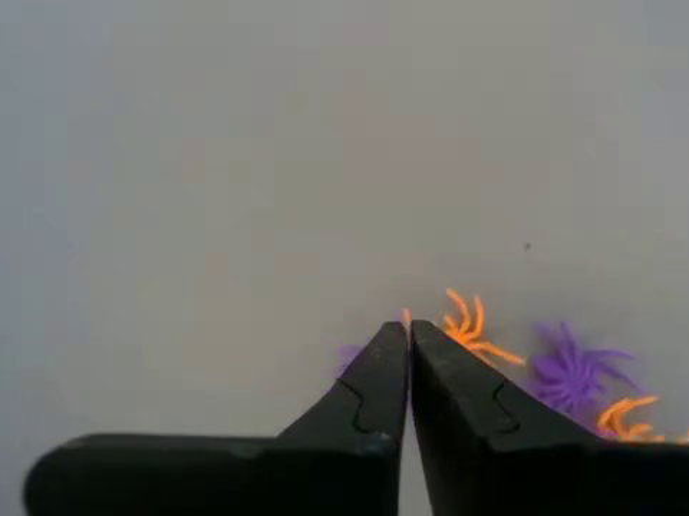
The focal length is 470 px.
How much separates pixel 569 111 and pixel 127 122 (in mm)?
143

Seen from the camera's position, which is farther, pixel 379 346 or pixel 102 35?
pixel 102 35

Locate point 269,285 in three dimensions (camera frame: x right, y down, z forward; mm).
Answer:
(-24, 9, 145)

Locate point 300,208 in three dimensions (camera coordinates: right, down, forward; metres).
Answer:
(-0.014, -0.015, 0.146)

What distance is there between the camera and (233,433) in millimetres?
142

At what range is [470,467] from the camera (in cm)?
6.0

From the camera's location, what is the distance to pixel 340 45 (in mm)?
150

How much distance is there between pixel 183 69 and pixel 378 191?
0.08 metres

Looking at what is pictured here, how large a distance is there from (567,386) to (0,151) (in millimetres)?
205

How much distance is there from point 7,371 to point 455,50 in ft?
0.60

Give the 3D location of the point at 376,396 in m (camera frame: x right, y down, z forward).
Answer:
(0.005, 0.020, 0.068)

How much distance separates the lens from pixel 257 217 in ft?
0.49

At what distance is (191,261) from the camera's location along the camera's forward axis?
151 millimetres

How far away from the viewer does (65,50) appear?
16.9 centimetres

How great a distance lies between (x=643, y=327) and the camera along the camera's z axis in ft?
0.41

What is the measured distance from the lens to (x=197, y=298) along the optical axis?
0.15 meters

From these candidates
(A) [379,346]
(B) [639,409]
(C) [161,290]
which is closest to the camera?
(A) [379,346]

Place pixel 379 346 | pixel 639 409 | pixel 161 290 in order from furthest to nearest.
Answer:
pixel 161 290 > pixel 639 409 > pixel 379 346

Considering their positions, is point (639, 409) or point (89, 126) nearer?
point (639, 409)

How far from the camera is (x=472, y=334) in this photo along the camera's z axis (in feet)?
0.43

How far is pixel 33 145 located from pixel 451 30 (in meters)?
0.15

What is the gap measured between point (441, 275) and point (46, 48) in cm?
16.4

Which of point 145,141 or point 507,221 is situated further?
point 145,141
